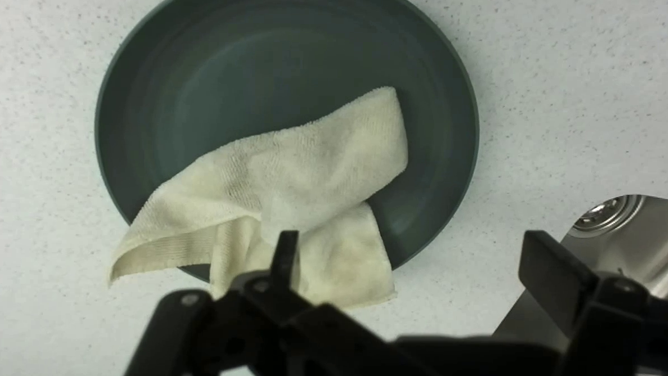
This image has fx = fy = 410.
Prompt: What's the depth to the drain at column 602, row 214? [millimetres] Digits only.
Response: 383

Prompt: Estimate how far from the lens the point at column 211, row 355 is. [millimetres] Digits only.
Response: 110

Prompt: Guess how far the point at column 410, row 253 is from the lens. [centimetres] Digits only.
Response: 33.8

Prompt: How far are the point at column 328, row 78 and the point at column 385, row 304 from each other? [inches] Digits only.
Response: 9.9

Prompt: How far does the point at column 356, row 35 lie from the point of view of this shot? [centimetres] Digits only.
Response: 26.2

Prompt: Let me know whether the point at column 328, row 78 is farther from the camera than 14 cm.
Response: yes

